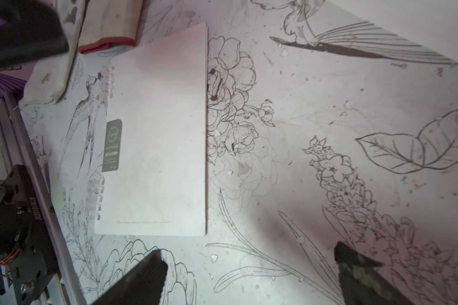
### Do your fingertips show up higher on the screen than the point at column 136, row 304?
Yes

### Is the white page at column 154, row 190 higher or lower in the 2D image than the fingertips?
Higher

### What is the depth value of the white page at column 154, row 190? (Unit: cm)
19.2 centimetres

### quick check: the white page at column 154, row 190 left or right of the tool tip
Left

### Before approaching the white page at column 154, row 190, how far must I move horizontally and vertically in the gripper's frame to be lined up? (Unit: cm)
10.2 centimetres left / 2.7 centimetres down

